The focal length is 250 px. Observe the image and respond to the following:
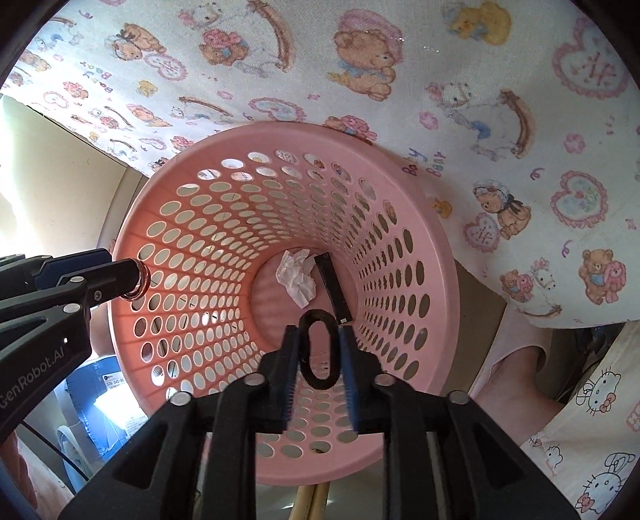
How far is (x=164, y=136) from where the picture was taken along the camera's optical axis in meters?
0.17

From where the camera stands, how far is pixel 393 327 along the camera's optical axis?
7.74 inches

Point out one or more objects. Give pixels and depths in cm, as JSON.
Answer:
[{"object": "pink basket", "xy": [132, 224], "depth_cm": 14.7}, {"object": "black stick-like wrapper", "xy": [334, 288], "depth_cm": 33.9}, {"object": "crumpled white tissue", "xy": [297, 276], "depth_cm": 33.3}]

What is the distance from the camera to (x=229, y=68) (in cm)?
8.0

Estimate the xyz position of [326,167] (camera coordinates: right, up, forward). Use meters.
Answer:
(0.005, 0.072, 0.163)

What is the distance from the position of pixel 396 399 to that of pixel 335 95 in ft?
0.41

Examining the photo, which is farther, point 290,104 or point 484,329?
point 484,329

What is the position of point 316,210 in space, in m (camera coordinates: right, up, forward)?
(-0.003, 0.059, 0.241)

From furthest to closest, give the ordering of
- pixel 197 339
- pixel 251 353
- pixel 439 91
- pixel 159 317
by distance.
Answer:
1. pixel 251 353
2. pixel 197 339
3. pixel 159 317
4. pixel 439 91

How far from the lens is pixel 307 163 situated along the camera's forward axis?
0.17 m

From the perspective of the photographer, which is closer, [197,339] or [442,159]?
[442,159]

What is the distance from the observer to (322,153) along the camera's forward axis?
14.9 cm

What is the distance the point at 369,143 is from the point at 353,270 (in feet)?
0.70

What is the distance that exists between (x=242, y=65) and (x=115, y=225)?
496 millimetres

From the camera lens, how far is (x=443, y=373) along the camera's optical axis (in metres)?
0.12

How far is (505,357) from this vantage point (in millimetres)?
264

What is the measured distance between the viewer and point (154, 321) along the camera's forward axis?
0.18 metres

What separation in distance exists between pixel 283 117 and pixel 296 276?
0.743ft
